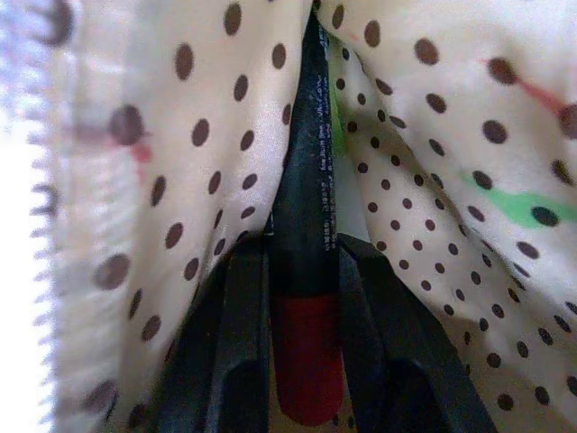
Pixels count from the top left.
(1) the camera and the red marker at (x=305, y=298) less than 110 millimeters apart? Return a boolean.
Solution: True
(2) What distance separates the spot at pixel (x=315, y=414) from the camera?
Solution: 3.7 inches
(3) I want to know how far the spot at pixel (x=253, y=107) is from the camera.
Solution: 2.7 inches
